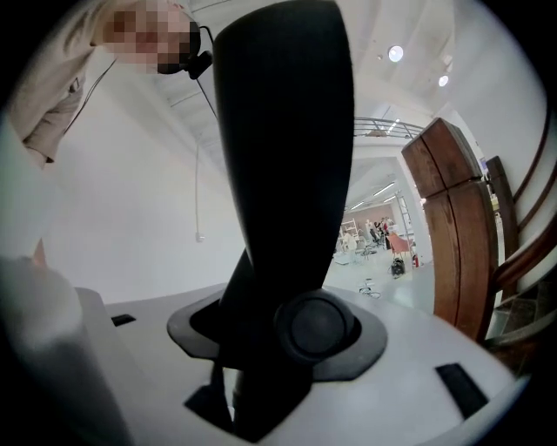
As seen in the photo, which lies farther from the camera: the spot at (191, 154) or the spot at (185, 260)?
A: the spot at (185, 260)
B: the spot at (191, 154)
B
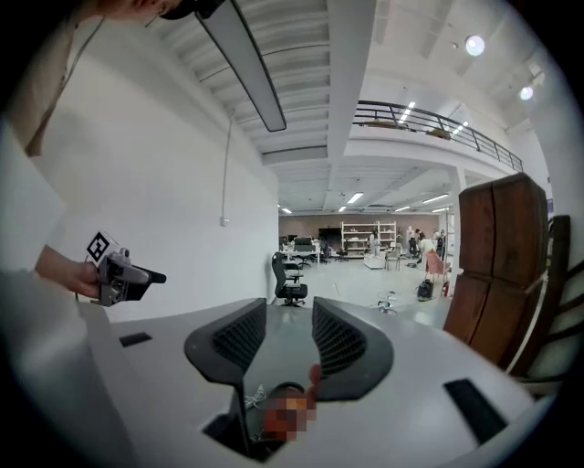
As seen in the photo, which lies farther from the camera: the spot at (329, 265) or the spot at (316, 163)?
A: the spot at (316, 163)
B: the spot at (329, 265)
B
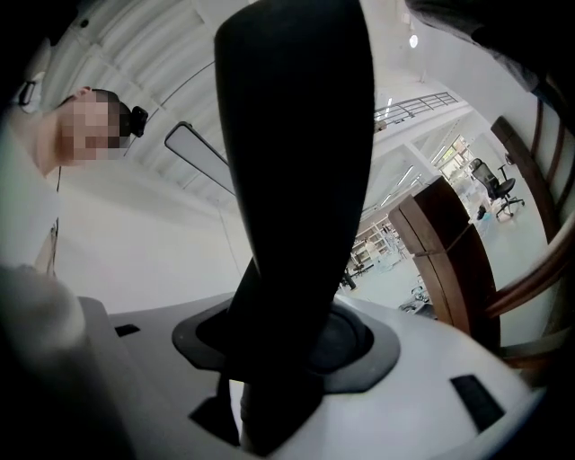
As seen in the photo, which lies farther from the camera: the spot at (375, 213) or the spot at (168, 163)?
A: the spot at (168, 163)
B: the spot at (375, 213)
B
